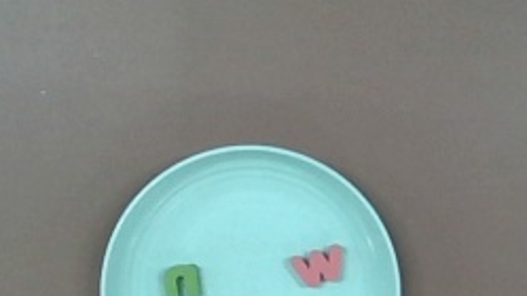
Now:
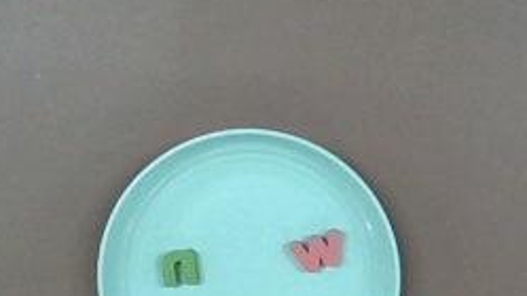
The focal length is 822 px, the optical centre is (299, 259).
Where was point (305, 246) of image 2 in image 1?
[306, 261]
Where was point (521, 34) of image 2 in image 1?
[520, 54]
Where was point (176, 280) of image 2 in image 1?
[179, 294]
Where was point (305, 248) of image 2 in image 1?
[306, 263]
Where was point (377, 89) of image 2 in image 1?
[378, 107]
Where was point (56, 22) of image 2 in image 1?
[61, 39]
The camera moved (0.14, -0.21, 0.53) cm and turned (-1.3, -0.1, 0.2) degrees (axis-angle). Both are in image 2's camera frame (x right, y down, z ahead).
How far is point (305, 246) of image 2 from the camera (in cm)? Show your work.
In image 1: (306, 261)
Lens distortion: small
With the camera's turn undone = (306, 261) rotated by (1.3, 0.1, -0.2) degrees = (307, 242)
Disparity in y = 242 − 246 = -4 px, too small to triangulate
Estimated depth ≈ 55.2 cm
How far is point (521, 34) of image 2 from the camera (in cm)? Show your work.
In image 1: (520, 54)
Lens distortion: small
With the camera's turn undone = (520, 54) rotated by (1.3, 0.1, -0.2) degrees = (522, 33)
Disparity in x = 522 − 521 = 1 px, too small to triangulate
Estimated depth ≈ 53.8 cm
